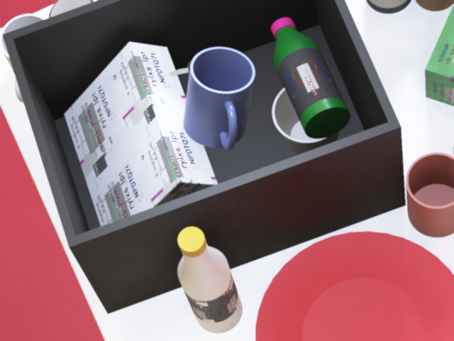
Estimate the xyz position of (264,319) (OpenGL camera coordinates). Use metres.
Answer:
(0.046, -0.182, -1.872)

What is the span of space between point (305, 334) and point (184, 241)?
0.843ft

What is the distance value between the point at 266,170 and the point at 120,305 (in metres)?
0.302

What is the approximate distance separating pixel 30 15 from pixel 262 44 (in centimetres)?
31.1

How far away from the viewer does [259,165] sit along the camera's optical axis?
77.88 inches

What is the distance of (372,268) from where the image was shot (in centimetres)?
189.2

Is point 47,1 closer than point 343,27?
No

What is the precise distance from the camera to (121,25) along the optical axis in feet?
6.241

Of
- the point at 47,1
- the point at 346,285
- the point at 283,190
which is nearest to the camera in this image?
the point at 283,190

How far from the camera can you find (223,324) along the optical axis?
1864mm

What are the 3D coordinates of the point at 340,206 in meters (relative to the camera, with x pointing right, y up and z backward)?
(0.139, -0.044, -1.868)

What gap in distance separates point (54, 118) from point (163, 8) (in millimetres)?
244

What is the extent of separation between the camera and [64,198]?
1754 mm

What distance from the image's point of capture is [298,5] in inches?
78.59

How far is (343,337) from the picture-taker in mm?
1863

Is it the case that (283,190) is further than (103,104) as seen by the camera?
No

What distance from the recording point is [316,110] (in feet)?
6.033
